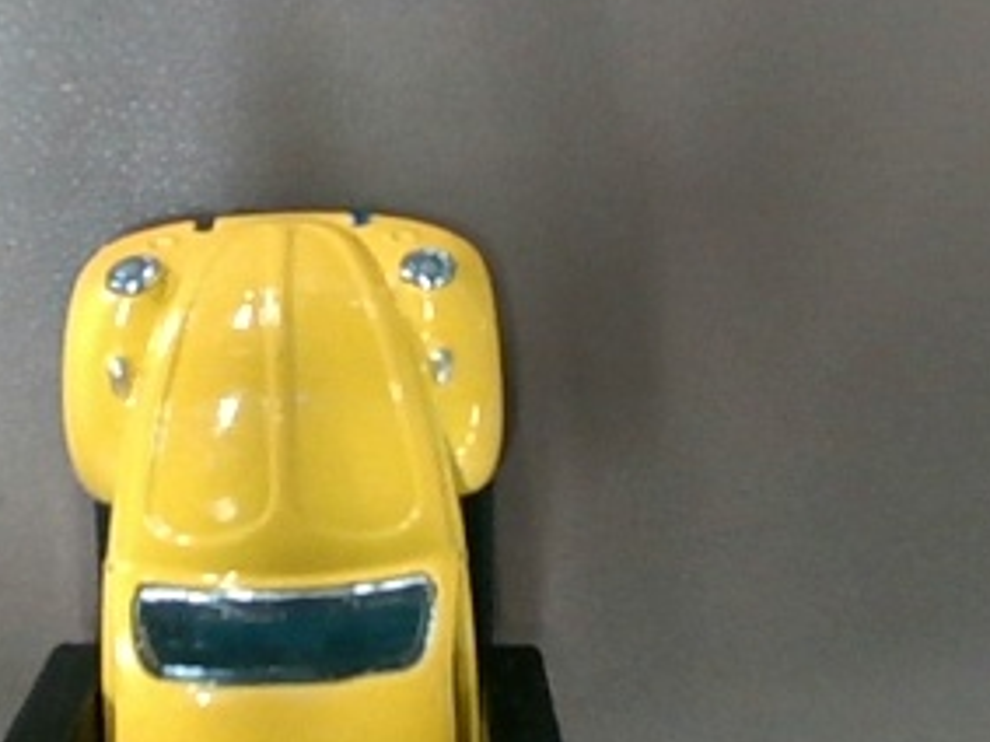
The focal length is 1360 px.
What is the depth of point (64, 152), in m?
0.156
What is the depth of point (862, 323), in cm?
16.0
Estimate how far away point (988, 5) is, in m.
0.155
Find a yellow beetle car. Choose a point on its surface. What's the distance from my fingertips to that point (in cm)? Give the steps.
Where the fingertips would meet: at (293, 717), depth ≈ 16.4 cm
Yellow beetle car: at (278, 372), depth ≈ 13.4 cm
Forward = object depth − fingertip depth = 13.4 − 16.4 = -3.0 cm
Right of the fingertips ≈ 0.0 cm
Down from the fingertips ≈ -4.6 cm
Straight-line distance = √(forward² + right² + down²) = √((-3.0)² + 0.0² + (-4.6)²) = 5.5 cm
